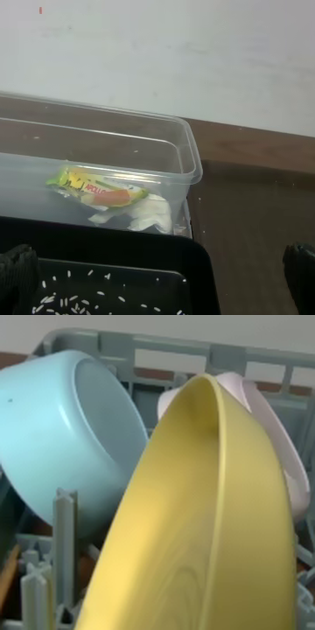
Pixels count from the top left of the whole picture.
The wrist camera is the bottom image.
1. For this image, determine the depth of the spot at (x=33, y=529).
It's 345 millimetres away.
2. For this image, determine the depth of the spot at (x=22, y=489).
It's 271 millimetres away.
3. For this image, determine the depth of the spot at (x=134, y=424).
It's 332 millimetres away.
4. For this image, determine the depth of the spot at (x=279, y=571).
It's 86 millimetres away.
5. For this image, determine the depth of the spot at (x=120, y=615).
It's 220 millimetres away.
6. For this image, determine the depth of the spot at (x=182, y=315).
It's 572 millimetres away.
